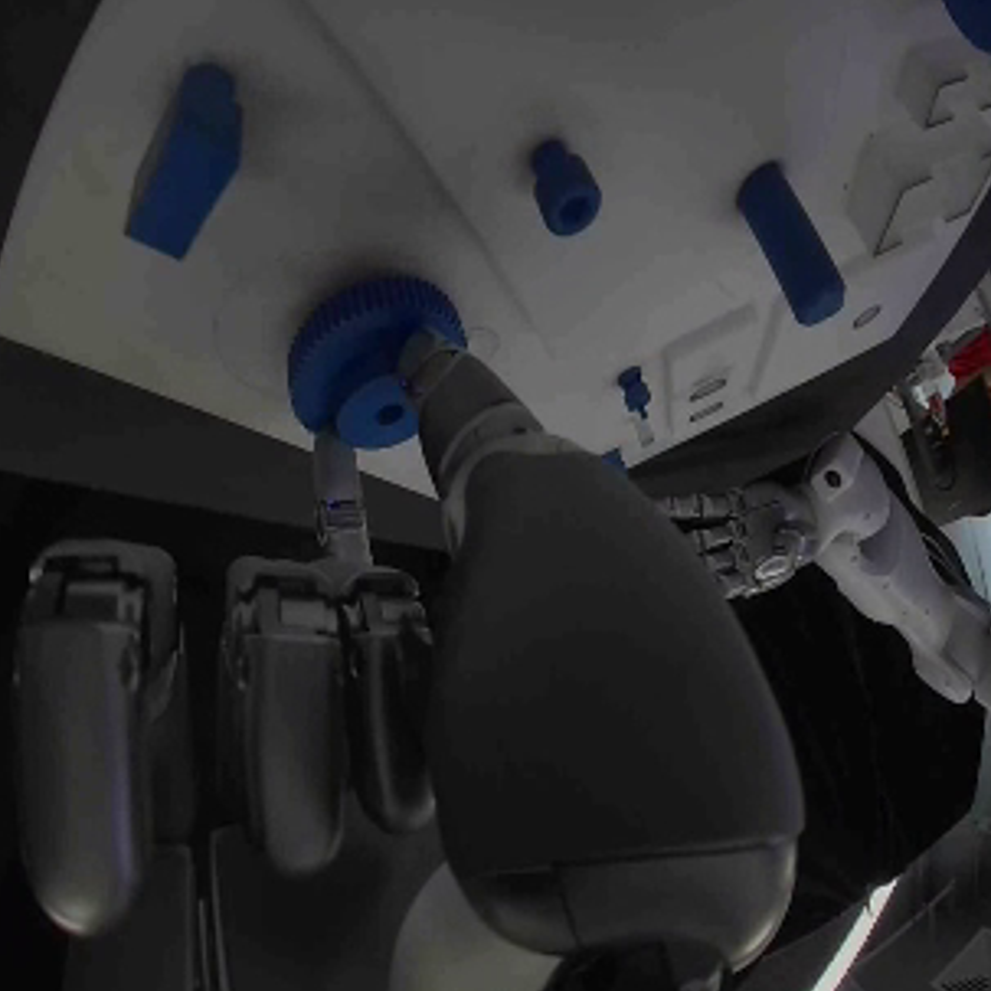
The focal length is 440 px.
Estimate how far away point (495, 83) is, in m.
0.07
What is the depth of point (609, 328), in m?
0.17
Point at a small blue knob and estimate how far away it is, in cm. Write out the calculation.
Location: (567, 191)
Edge pixels: (541, 143), (585, 231)
Apparent size = sqrt((585 - 541)**2 + (231 - 143)**2) = 98 px
Physical size ~ 1.9 cm
Depth = focal length * physical size / apparent size = 440 * 1.9 / 98 = 8.5 cm
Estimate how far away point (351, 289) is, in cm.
12.5
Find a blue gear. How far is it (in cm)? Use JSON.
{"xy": [345, 361], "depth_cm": 13.3}
